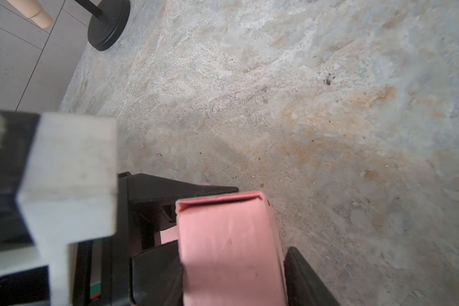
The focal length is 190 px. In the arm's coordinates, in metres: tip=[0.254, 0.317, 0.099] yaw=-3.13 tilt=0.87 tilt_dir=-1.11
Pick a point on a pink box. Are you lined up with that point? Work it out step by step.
Pink box: at (230, 251)
Going straight down, the gripper lands at: (232, 258)
Gap right in the picture ≈ 0.006 m
Gap up in the picture ≈ 0.006 m
Picture right, in the arm's axes = (cos(yaw), sin(yaw)) = (cos(-3.13), sin(-3.13)) = (-1.000, -0.012)
Picture up, in the arm's axes = (-sin(yaw), cos(yaw)) = (0.012, -1.000)
Move = gap right × picture right + gap up × picture up = 0.006 × (-1.000, -0.012) + 0.006 × (0.012, -1.000) = (-0.006, -0.006) m
Target = tip + move = (0.254, 0.317) + (-0.006, -0.006) = (0.248, 0.311) m
Distance to move = √((-0.006)² + (-0.006)²) = 0.008 m
Lined up (within 0.02 m)? 0.008 < 0.02, so yes
